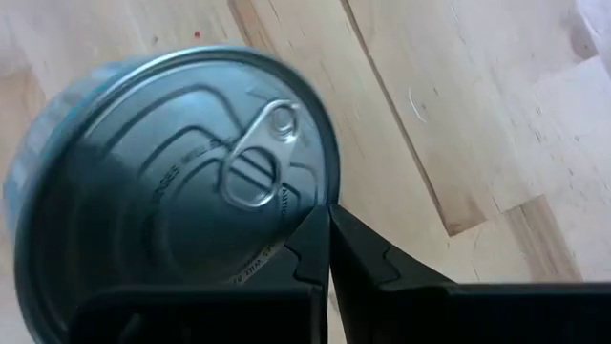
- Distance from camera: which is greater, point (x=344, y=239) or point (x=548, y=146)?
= point (x=548, y=146)
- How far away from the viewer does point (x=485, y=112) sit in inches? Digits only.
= 5.1
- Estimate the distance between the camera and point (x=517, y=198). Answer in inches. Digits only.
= 5.1
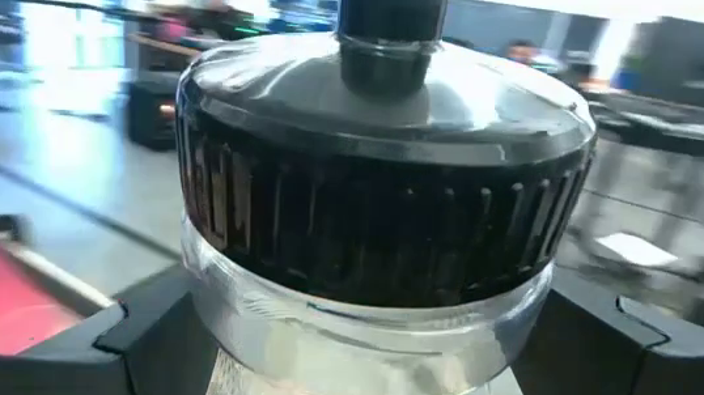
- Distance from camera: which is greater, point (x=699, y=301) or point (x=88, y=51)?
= point (x=88, y=51)
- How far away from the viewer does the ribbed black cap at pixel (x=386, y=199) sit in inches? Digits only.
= 2.2
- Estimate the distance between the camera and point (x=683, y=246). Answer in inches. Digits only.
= 123.1
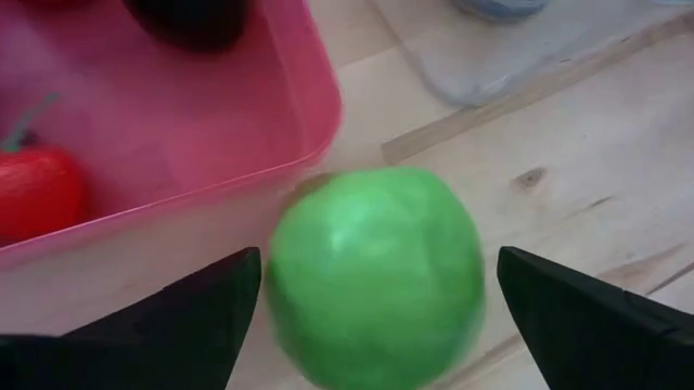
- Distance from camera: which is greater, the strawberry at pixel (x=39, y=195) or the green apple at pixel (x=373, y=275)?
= strawberry
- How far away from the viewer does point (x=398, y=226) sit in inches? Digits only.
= 4.1
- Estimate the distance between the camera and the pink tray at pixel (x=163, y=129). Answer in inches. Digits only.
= 6.5
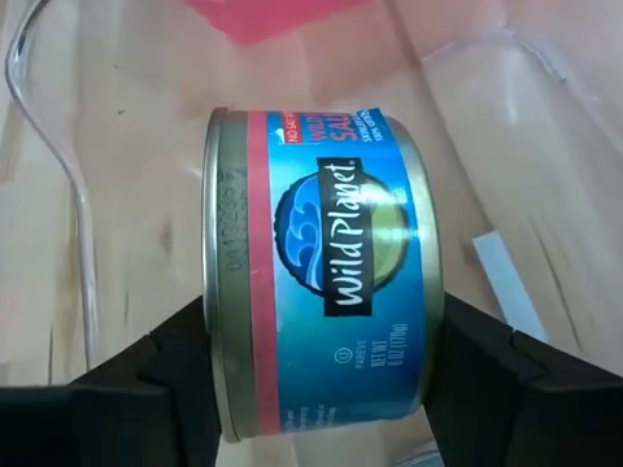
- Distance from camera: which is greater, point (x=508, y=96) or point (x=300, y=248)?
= point (x=508, y=96)
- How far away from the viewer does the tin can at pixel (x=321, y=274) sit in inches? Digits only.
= 3.0
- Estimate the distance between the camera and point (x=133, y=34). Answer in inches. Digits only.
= 11.2
